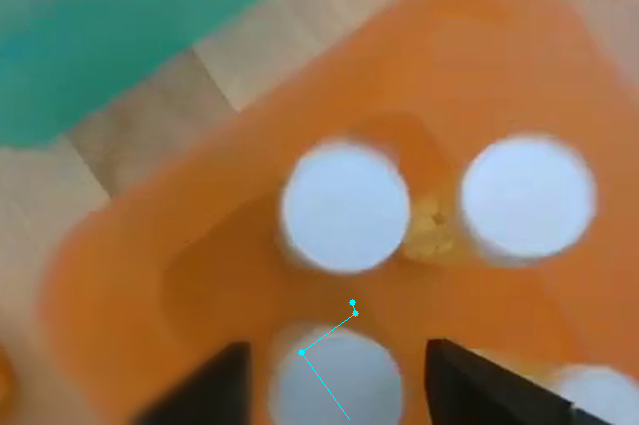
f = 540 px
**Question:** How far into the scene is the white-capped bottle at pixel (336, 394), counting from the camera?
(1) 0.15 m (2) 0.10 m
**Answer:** (2) 0.10 m

